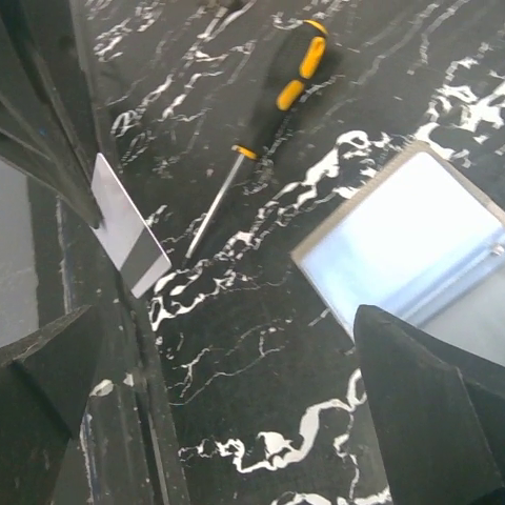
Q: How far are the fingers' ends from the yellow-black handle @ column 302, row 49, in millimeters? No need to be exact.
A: 235 millimetres.
